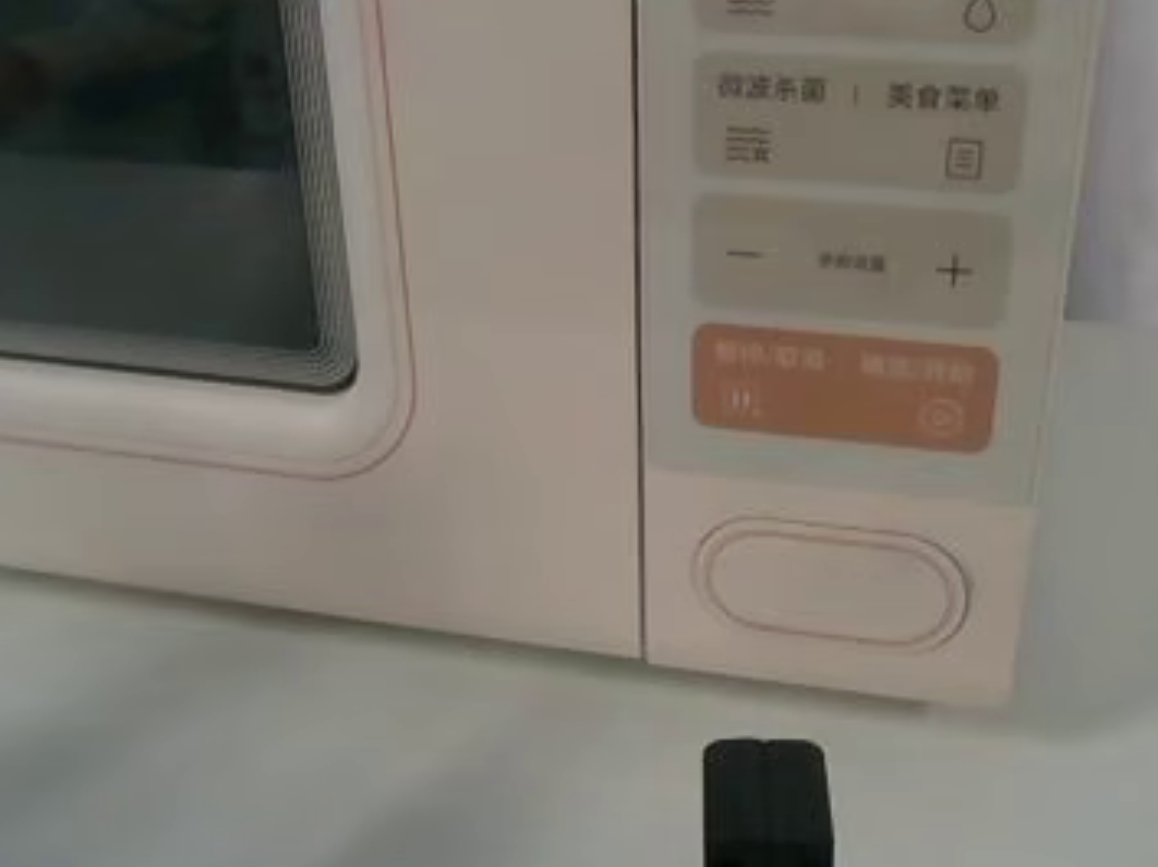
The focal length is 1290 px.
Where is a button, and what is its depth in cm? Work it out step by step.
Pixel: (799, 580)
Endpoints: (696, 567), (966, 600)
Size in the image = sqrt((966 - 696)^2 + (600 - 567)^2) = 272 px
Actual size: about 5.6 cm
Distance from the camera = focal length * actual size / size in the image = 1290 * 5.6 / 272 = 26.6 cm
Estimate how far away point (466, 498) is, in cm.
27.9
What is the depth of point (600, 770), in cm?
27.8
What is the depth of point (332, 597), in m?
0.300
